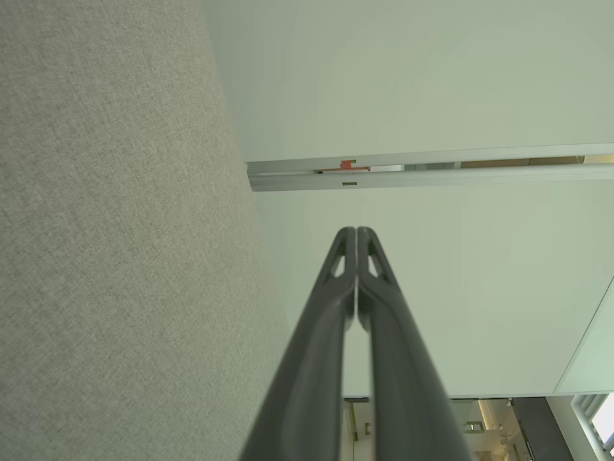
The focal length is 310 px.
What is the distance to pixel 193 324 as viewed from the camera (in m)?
0.297

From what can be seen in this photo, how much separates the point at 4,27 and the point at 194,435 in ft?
1.036

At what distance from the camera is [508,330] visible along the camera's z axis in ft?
3.132

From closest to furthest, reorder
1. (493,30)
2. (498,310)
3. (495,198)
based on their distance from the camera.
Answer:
(493,30), (495,198), (498,310)

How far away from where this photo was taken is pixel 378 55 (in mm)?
596

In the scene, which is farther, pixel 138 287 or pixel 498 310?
pixel 498 310

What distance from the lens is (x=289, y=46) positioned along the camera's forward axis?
0.614m

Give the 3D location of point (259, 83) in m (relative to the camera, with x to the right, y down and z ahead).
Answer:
(-0.097, -0.311, 0.664)

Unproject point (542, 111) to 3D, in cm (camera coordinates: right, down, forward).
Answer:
(50.4, -25.6, 59.9)

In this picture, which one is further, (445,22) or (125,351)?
(445,22)

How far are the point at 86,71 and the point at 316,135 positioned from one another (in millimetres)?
550

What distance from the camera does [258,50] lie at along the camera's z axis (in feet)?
2.062

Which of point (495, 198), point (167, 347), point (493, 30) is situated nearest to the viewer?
point (167, 347)

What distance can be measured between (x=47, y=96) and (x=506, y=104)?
732 mm

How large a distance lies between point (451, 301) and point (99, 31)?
0.978m

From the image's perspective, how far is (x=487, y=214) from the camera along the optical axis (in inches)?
29.42

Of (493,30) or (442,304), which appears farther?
(442,304)

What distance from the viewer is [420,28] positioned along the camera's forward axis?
55.8 cm

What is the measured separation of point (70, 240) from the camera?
7.34 inches

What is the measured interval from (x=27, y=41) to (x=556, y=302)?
1.187 meters

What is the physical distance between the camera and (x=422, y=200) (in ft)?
2.460

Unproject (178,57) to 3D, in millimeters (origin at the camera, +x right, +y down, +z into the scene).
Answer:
(-116, -157, 290)

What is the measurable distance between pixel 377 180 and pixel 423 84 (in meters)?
0.232
